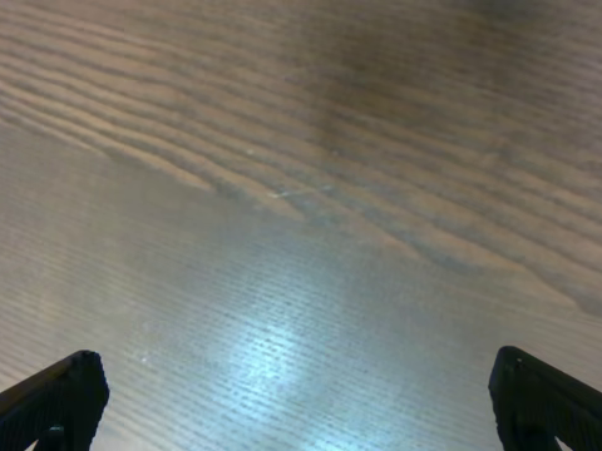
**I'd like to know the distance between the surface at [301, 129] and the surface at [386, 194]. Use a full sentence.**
Measured in 3D, the distance from the surface at [301, 129] to the surface at [386, 194] is 6.4 cm.

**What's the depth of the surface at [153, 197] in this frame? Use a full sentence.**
Relative to the camera, the surface at [153, 197] sits at a depth of 26.0 cm.

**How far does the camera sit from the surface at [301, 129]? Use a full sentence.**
The surface at [301, 129] lies at roughly 24.4 cm from the camera.

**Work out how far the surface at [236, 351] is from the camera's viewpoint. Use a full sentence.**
Relative to the camera, the surface at [236, 351] sits at a depth of 25.9 cm.

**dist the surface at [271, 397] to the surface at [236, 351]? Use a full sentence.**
The estimated distance from the surface at [236, 351] to the surface at [271, 397] is 3.7 cm.

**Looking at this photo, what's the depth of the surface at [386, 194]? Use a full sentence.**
From where the picture was taken, the surface at [386, 194] is about 24.0 cm away.

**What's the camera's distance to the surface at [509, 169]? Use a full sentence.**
Measured from the camera, the surface at [509, 169] is 23.0 cm away.

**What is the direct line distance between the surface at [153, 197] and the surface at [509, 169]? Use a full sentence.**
As the crow flies, the surface at [153, 197] to the surface at [509, 169] is 21.4 cm.

